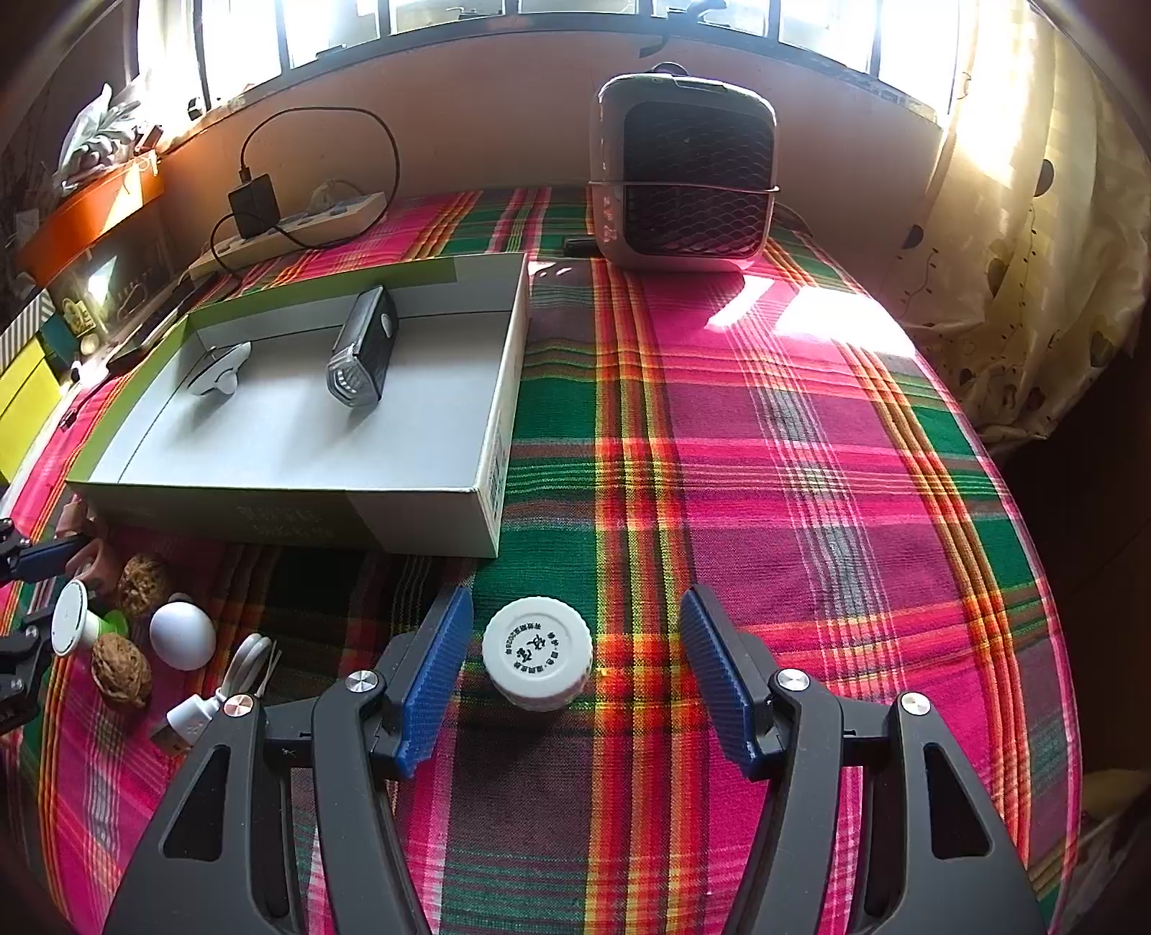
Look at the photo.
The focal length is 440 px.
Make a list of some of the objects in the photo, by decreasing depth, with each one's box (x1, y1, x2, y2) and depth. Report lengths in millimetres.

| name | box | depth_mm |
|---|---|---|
| white power strip | [188, 193, 386, 283] | 326 |
| black power adapter | [228, 173, 281, 240] | 315 |
| portable heater | [591, 63, 777, 271] | 198 |
| white plastic part | [189, 342, 251, 396] | 181 |
| black bicycle light | [327, 286, 399, 407] | 162 |
| white cardboard box | [67, 254, 528, 557] | 157 |
| white bottle cap | [482, 597, 593, 711] | 99 |

